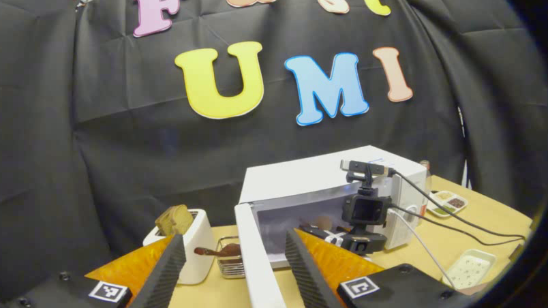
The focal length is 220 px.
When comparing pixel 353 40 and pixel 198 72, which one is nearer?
pixel 198 72

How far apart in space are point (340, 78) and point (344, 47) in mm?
205

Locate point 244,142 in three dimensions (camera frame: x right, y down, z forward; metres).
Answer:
(-0.114, -0.049, 0.836)

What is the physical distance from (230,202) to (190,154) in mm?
269

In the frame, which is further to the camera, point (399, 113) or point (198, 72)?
point (399, 113)

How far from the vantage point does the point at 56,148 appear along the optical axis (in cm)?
49.0

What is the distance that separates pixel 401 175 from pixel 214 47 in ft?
2.827

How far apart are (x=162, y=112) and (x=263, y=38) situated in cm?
57.3

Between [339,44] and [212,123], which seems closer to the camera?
[212,123]

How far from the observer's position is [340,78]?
907 mm

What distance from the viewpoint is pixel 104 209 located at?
69.6 cm

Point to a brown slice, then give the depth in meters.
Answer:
(174, 219), 0.503 meters

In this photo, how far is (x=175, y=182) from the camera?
0.771m

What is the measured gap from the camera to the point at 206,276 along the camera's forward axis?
0.511 m

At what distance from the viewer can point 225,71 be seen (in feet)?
2.677

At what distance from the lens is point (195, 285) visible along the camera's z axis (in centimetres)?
47.7

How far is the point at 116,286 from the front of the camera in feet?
0.199

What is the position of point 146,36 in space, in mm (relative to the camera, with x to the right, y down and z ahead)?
(-551, -604, 719)
